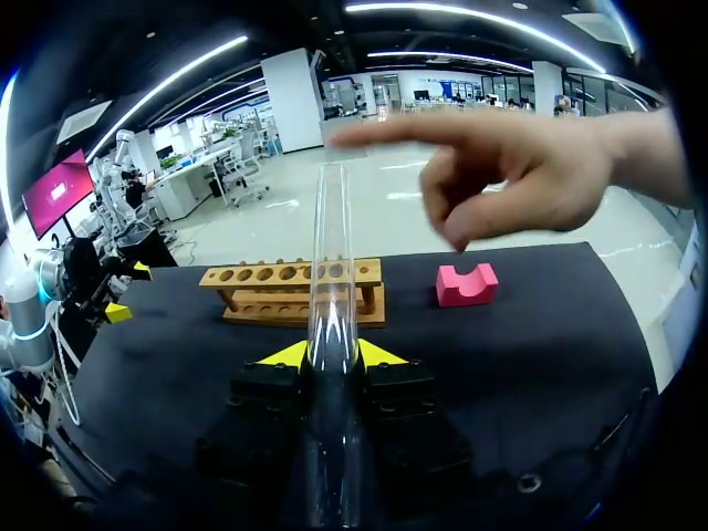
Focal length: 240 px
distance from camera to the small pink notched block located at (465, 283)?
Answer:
0.9 feet
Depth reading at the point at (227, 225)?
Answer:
8.0 feet
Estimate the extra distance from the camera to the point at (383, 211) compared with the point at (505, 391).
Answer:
6.5 feet
